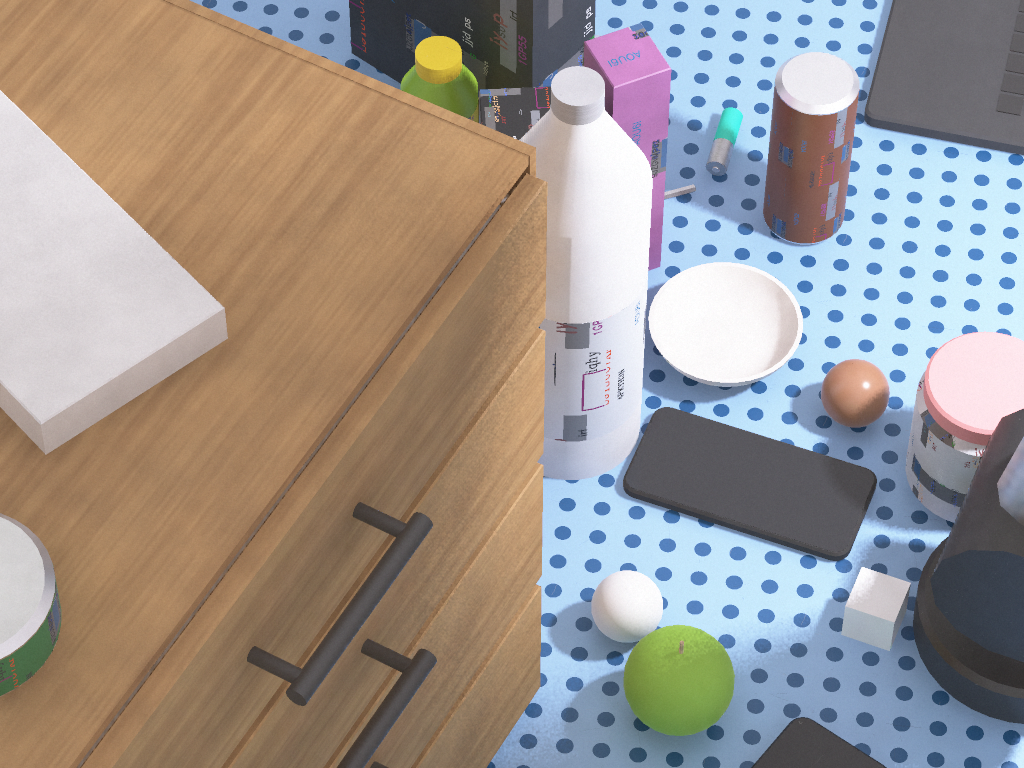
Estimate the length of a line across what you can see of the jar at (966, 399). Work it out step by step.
Physical size ≈ 11.4 cm
Edges: (912, 490), (1006, 335)
Apparent size = √((1006 - 912)² + (490 - 335)²) = 181 px
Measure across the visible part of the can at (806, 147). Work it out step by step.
Physical size ≈ 5.3 cm
Edges: (769, 143), (851, 153)
Apparent size = √((851 - 769)² + (153 - 143)²) = 83 px
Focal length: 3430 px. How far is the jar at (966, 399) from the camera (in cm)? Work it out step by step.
Distance from the camera = focal length · physical size / apparent size = 3430 · 11.4 / 181 = 216.0 cm
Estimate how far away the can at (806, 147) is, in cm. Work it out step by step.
Distance from the camera = focal length · physical size / apparent size = 3430 · 5.3 / 83 = 219.0 cm
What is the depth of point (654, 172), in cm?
214.8
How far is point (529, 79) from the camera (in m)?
2.22
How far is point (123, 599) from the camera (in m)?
1.50
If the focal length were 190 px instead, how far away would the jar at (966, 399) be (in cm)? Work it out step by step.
Distance from the camera = focal length · physical size / apparent size = 190 · 11.4 / 181 = 12.0 cm
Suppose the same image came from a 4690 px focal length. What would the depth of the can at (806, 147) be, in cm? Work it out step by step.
Distance from the camera = focal length · physical size / apparent size = 4690 · 5.3 / 83 = 299.5 cm
